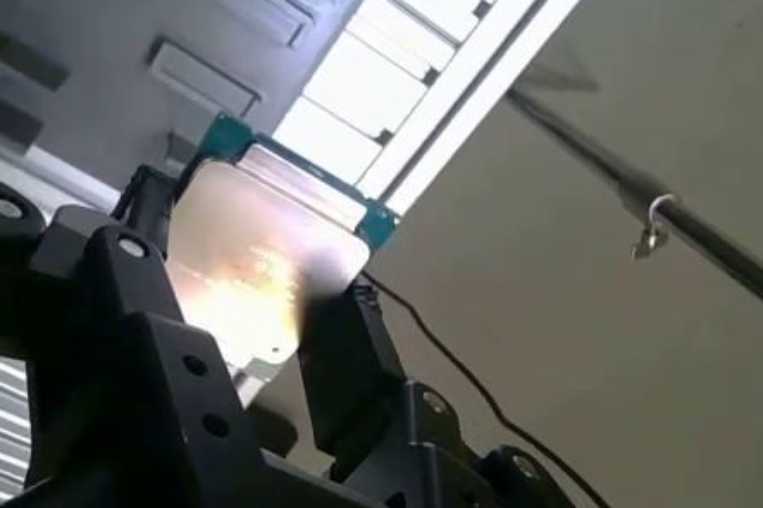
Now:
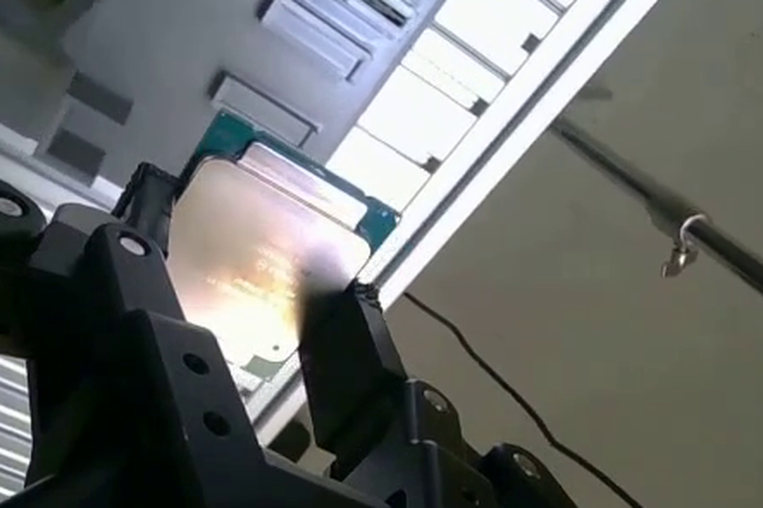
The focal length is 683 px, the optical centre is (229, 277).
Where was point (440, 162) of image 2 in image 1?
[391, 135]
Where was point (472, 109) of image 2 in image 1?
[424, 79]
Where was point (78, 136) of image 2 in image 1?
[15, 107]
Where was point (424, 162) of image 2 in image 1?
[376, 135]
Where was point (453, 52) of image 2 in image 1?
[399, 17]
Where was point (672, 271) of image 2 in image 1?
[641, 253]
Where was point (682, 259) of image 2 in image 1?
[652, 241]
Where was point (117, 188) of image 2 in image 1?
[58, 161]
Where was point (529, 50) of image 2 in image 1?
[480, 16]
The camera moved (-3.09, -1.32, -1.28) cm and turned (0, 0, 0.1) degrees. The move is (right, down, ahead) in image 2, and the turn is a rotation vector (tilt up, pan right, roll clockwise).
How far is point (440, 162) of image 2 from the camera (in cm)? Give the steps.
Match in image 1: (391, 135)
Lens distortion: small
Without the rotation = (391, 135) rotated by (0, 0, -0.1) degrees = (391, 135)
Parallax in x = 391 - 440 = -49 px
Pixels from centre = 391 - 229 = 162 px
Depth = (focal length * move right - pixels from centre * move ahead) / parallax = (683 * (-3.09) - 162 * (-1.28)) / (-49) = (-2110.47 - (-207.36)) / (-49) = -1903.11 / (-49) = 38.8 cm
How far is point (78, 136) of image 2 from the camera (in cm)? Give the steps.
Match in image 1: (15, 107)
Lens distortion: small
Without the rotation = (15, 107) rotated by (0, 0, -0.1) degrees = (15, 107)
Parallax in x = 15 - 78 = -63 px
Pixels from centre = 15 - 229 = -214 px
Depth = (focal length * move right - pixels from centre * move ahead) / parallax = (683 * (-3.09) - (-214) * (-1.28)) / (-63) = (-2110.47 - 273.92) / (-63) = -2384.39 / (-63) = 37.8 cm
